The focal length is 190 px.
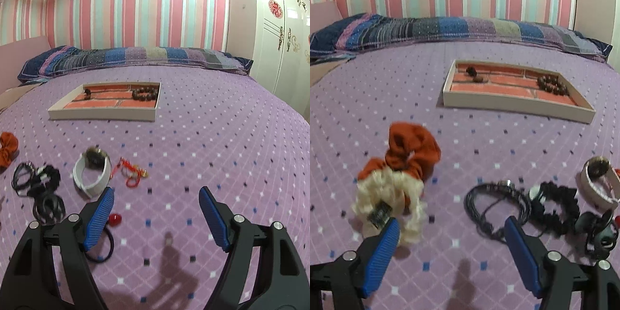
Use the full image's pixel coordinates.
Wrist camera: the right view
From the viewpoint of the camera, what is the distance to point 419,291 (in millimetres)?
131

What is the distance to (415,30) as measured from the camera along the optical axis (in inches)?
35.86

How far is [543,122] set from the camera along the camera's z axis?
0.337m

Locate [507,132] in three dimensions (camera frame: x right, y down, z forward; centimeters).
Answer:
(7.1, -3.8, 30.5)

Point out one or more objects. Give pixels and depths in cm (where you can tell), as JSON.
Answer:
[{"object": "white cuff", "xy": [599, 188]}, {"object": "black scrunchie", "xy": [556, 208], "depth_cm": 19.9}, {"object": "patchwork pillow", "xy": [450, 30], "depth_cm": 92.5}, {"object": "cream scrunchie", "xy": [389, 203], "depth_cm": 15.6}, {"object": "orange scrunchie", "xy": [414, 149], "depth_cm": 20.4}]

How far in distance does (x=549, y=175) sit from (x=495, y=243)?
0.407ft

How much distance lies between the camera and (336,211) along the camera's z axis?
0.179m

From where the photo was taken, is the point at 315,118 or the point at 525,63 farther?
the point at 525,63

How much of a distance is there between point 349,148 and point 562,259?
0.310 m

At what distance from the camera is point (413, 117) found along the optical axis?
0.334 metres

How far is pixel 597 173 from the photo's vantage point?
0.227 metres

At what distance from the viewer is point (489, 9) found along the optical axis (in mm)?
1315

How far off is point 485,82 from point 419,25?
0.820 m

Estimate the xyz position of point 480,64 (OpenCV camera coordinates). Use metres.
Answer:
(0.051, -0.274, 0.515)

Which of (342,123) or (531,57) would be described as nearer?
(342,123)

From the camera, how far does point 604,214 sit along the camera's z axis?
148 millimetres

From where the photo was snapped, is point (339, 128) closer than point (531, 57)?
Yes

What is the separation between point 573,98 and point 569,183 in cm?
31.7
